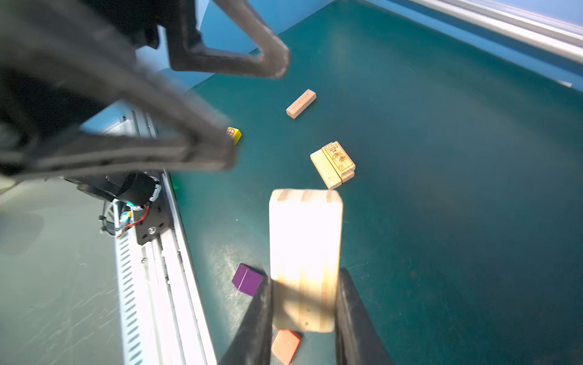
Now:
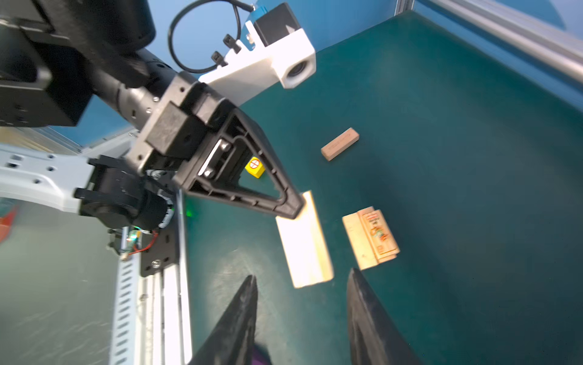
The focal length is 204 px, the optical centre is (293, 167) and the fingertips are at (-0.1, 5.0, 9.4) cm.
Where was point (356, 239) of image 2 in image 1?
[322, 167]
